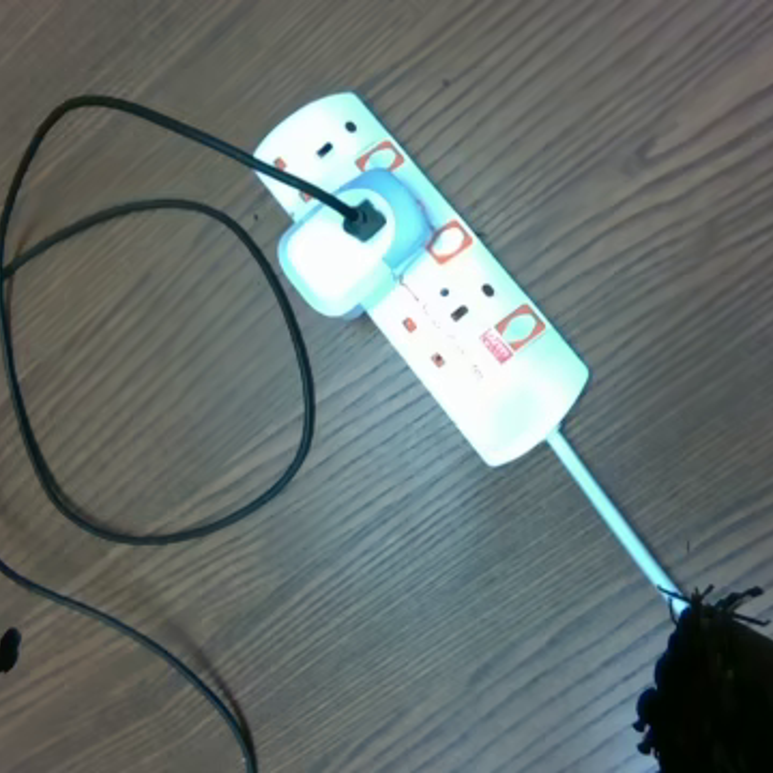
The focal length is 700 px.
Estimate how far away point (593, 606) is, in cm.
34.4
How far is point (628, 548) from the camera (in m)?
0.338
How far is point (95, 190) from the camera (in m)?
0.417
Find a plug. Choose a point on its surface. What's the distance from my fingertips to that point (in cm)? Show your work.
Where the fingertips would meet: at (331, 638), depth ≈ 9.5 cm
Plug: at (351, 256), depth ≈ 31.5 cm
Ahead = object depth − fingertip depth = 31.5 − 9.5 = 22.0 cm
Right of the fingertips ≈ 0.8 cm
Down from the fingertips ≈ -9.2 cm
Total distance = √(ahead² + right² + down²) = √(22.0² + 0.8² + (-9.2)²) = 23.9 cm
